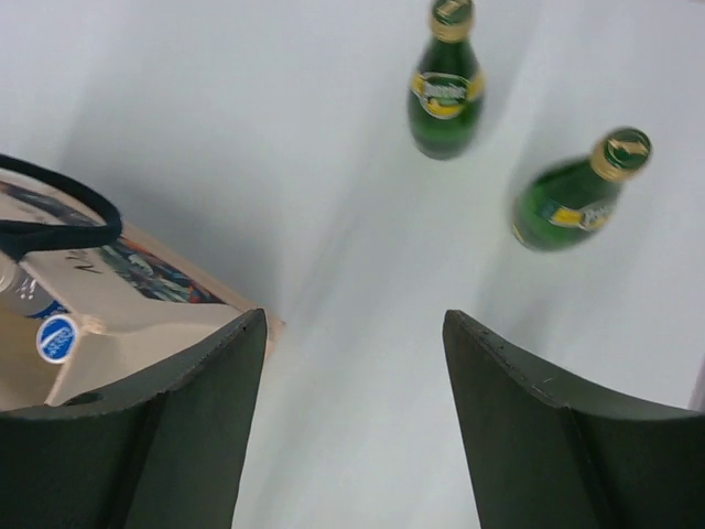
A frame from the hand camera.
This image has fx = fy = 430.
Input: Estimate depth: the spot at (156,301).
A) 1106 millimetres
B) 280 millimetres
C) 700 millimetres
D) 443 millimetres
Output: B
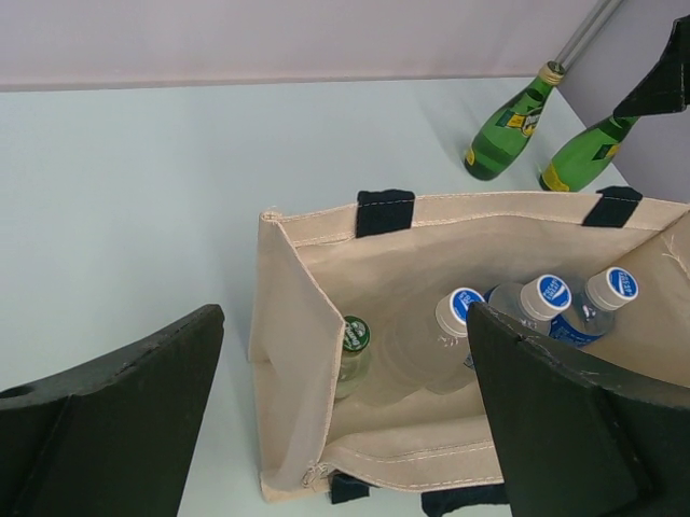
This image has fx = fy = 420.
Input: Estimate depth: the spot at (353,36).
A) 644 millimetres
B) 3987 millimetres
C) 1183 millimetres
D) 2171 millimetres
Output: A
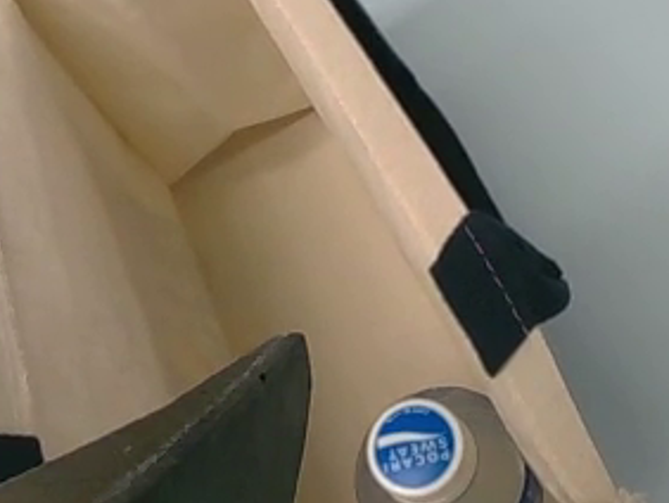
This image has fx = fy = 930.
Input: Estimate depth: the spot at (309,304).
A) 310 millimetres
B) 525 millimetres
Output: B
